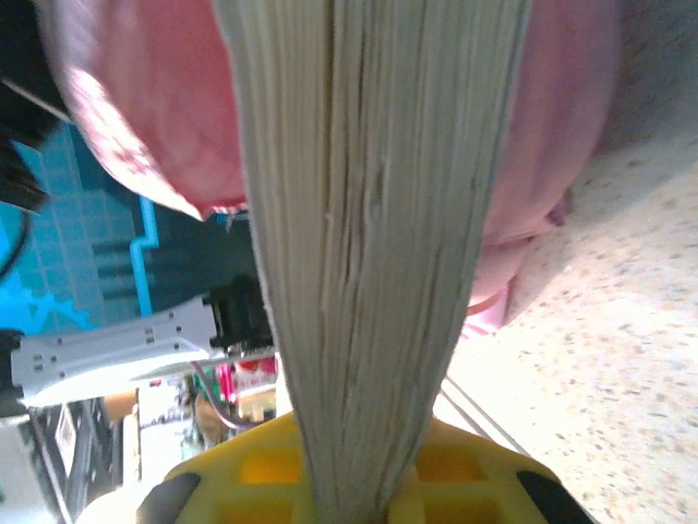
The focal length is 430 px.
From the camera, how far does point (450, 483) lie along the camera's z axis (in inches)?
2.38

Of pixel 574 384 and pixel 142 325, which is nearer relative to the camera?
pixel 574 384

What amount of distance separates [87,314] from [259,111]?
78.3 centimetres

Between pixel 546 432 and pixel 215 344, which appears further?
pixel 215 344

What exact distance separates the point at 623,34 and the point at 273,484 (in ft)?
0.743

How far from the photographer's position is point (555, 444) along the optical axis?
25.4 centimetres

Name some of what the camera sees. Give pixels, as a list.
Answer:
- pink bag (567, 131)

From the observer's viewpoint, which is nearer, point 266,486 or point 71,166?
point 266,486

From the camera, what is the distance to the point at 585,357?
0.229m

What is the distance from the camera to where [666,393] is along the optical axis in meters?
0.192

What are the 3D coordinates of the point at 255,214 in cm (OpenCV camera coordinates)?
(-1.2, -0.7, 5.4)

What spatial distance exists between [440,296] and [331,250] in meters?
0.015

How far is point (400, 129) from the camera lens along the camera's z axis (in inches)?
1.99

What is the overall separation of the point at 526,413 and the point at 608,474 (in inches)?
2.21

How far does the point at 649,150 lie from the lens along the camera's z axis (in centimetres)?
18.5

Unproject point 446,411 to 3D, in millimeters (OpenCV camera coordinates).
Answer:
(79, 120, 352)

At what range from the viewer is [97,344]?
1.418 feet

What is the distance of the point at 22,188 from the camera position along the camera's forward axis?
0.573 feet
